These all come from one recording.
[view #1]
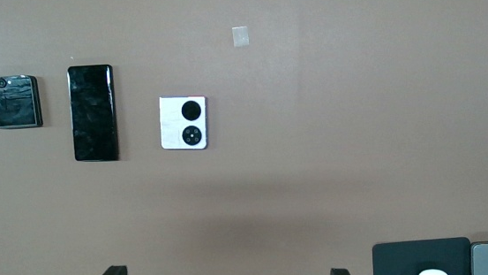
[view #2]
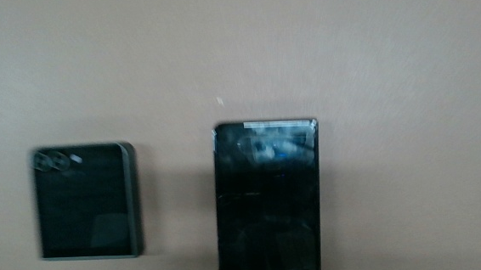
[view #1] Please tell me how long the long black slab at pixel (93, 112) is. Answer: around 0.158 metres
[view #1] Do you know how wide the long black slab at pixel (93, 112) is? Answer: 0.074 metres or so.
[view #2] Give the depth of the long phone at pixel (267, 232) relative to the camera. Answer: About 0.224 metres from the camera.
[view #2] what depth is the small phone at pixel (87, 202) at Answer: Estimated at 0.233 metres.
